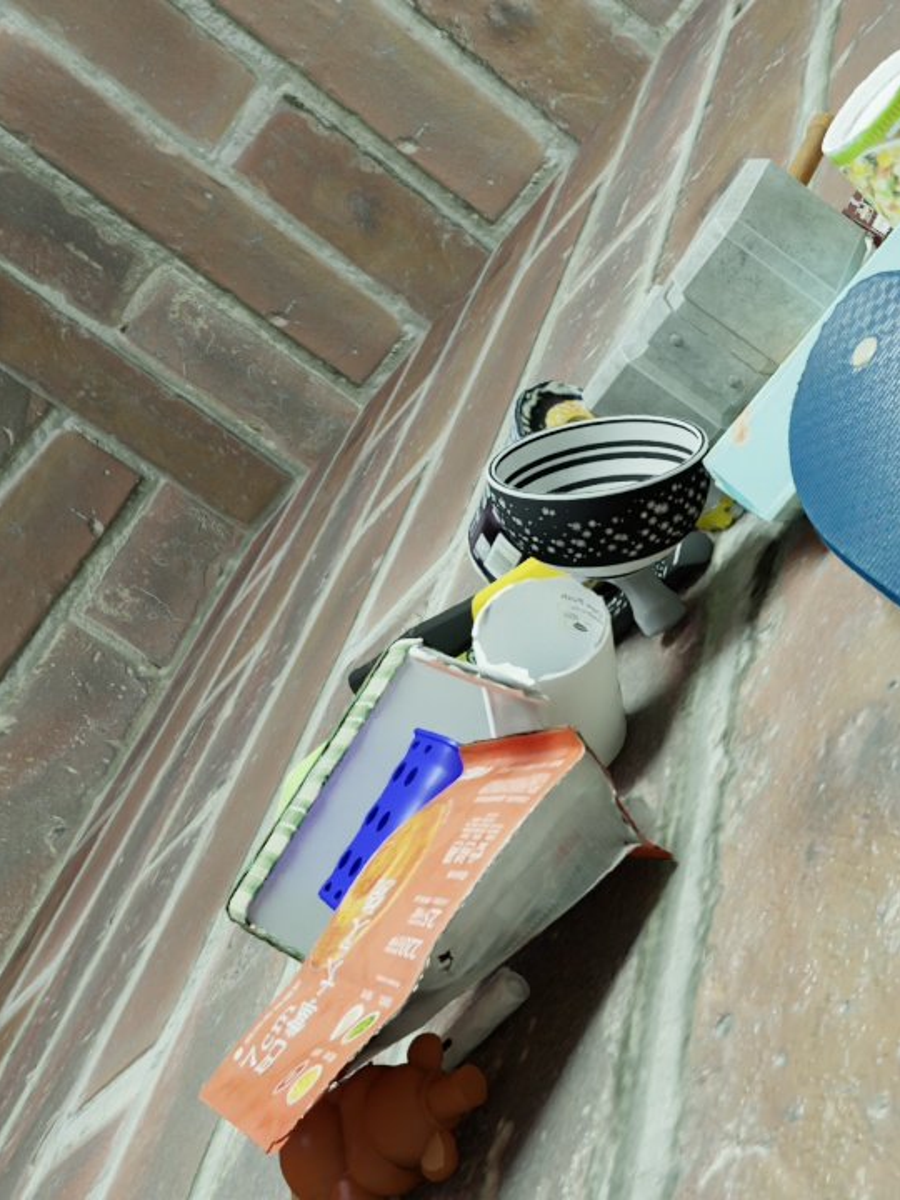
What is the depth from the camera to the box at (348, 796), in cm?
94.5
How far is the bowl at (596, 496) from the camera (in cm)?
83.1
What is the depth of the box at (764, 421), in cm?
95.9
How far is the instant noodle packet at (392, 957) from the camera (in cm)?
72.9
